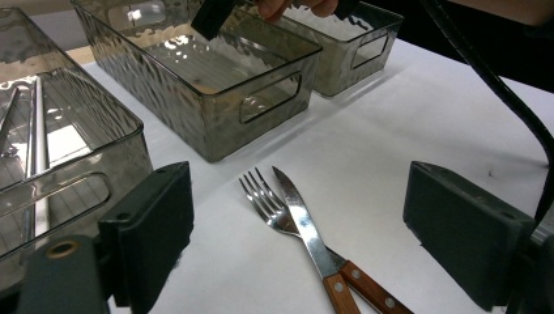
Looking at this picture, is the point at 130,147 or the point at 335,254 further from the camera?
the point at 335,254

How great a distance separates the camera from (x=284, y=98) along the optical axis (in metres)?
0.32

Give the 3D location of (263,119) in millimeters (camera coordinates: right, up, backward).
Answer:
(-14, 38, -288)

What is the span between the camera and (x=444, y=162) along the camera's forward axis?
30.3 cm

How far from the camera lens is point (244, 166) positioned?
0.894ft

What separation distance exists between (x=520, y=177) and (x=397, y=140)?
0.425 feet

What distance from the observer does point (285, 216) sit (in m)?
0.23

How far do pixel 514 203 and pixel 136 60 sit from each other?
39.2cm

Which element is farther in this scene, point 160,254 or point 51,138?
point 51,138

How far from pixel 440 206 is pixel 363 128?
261 millimetres

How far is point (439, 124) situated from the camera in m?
0.35

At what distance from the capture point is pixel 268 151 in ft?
0.95

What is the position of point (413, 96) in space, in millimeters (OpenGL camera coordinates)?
(191, 85, -395)

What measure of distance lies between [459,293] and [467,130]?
0.733ft

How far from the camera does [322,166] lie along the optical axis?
0.28 m

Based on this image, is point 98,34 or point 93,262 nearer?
point 93,262

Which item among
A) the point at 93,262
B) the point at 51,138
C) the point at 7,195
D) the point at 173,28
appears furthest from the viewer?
the point at 173,28

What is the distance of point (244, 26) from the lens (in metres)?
0.37

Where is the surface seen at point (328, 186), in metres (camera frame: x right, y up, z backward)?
(0.048, -0.027, -0.264)

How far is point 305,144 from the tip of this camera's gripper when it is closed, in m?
0.19

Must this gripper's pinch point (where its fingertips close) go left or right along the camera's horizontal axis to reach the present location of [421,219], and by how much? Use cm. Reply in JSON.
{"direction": "right", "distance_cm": 3.6}

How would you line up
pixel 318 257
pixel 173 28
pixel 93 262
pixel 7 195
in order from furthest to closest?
pixel 173 28
pixel 318 257
pixel 7 195
pixel 93 262

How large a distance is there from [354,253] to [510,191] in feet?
0.62

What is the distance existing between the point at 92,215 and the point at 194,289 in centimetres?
8.6

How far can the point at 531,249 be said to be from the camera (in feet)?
0.20

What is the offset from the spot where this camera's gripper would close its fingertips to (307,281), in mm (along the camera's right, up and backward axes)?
(12, -81, -87)

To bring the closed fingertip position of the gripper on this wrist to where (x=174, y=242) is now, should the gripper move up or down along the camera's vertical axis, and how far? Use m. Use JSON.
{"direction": "down", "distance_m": 0.017}
